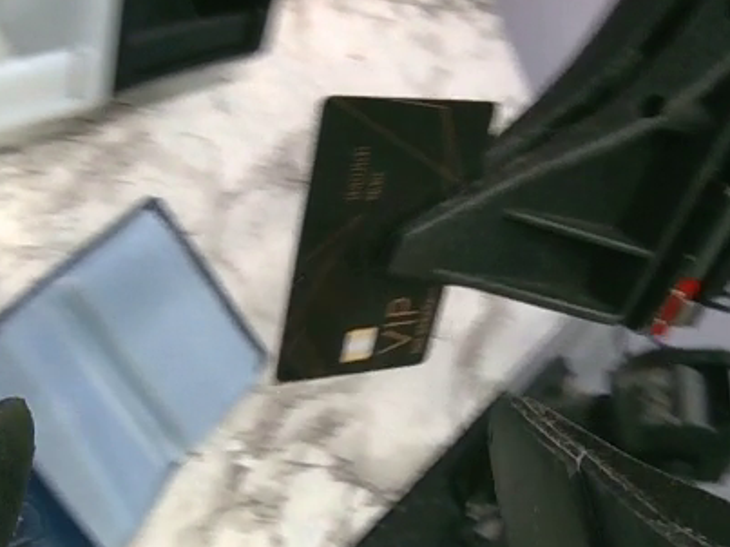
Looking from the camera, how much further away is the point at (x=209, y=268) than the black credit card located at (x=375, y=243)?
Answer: 17 centimetres
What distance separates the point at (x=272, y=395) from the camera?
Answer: 41 centimetres
